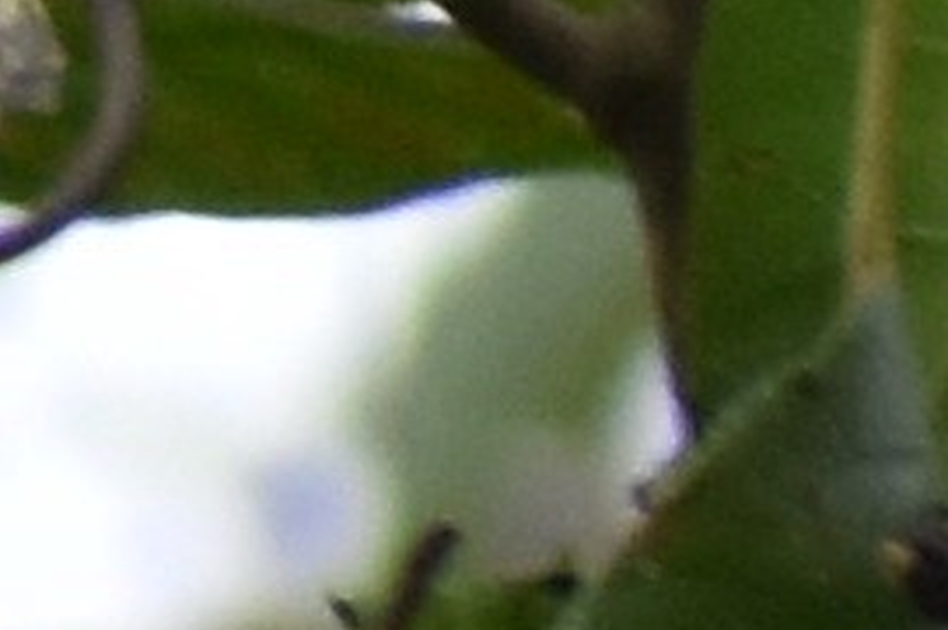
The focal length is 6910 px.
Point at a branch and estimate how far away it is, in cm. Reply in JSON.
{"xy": [508, 1], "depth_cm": 47.6}
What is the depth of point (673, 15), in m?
0.475
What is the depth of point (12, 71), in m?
0.434
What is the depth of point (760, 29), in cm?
44.7
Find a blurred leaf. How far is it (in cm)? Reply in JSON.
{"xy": [299, 106], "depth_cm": 51.0}
